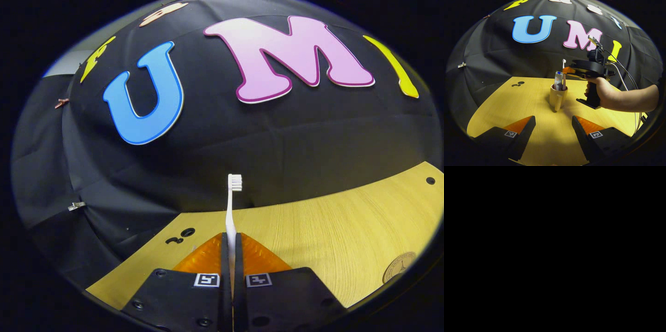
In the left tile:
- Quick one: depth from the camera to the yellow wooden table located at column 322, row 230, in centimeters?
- 23.9 cm.
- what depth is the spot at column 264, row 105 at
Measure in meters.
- 0.280 m.
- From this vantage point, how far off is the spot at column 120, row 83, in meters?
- 0.300 m.
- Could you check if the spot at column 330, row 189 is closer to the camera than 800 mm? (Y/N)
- Y.
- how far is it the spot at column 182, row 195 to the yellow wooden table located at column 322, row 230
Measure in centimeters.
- 43.3 cm.
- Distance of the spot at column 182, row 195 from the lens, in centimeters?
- 48.5 cm.
